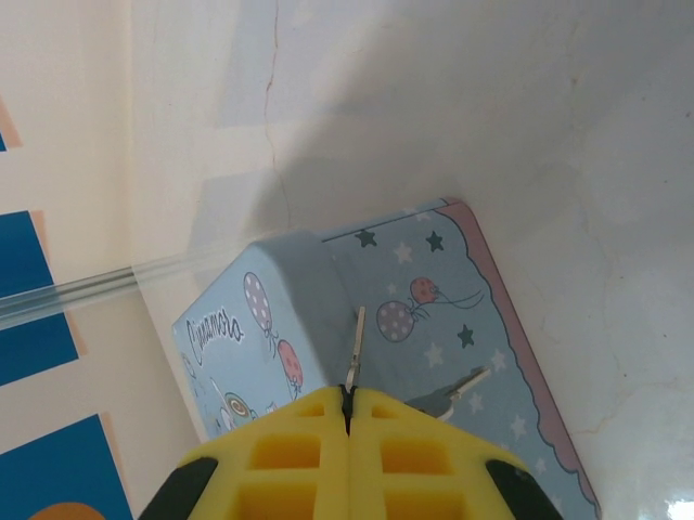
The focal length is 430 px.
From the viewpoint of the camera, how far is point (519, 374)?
0.136 meters

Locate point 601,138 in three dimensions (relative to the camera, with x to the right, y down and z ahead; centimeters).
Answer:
(6.5, -3.1, 10.8)

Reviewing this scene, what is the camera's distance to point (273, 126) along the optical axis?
0.238 meters

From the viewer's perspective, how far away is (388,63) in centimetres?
15.8

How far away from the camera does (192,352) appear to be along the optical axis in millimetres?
202

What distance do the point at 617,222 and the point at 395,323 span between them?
0.064m

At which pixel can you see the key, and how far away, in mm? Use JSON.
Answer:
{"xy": [358, 337], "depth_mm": 111}

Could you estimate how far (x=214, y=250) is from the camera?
382 mm

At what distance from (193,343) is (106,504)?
69.7 cm

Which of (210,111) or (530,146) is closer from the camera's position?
(530,146)

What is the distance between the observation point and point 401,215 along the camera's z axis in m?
0.137

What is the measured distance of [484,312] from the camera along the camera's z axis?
0.136 meters

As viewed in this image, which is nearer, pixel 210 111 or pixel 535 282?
pixel 535 282

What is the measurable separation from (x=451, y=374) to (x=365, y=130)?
105mm

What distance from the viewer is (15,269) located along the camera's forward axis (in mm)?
696

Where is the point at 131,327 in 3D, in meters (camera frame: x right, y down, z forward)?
(-0.423, 0.135, 0.841)

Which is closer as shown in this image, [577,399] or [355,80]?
[577,399]

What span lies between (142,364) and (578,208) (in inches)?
33.99
